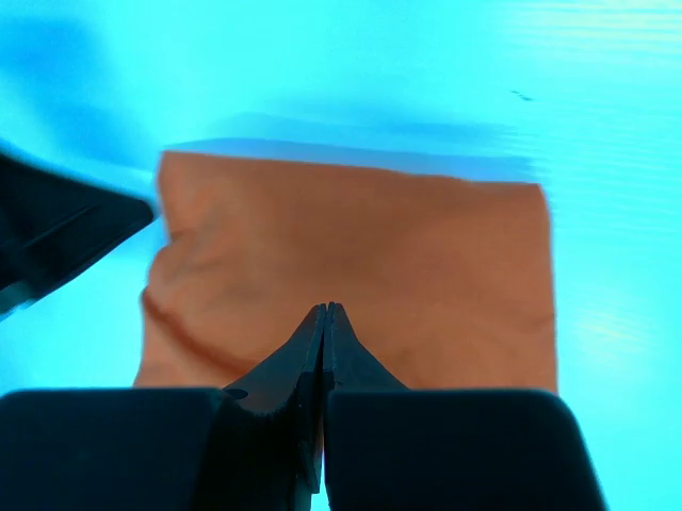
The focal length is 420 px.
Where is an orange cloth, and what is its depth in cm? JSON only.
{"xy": [434, 261], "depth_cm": 23.6}
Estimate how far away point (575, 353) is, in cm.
23.4
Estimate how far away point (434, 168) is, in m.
0.222
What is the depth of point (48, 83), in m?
0.287
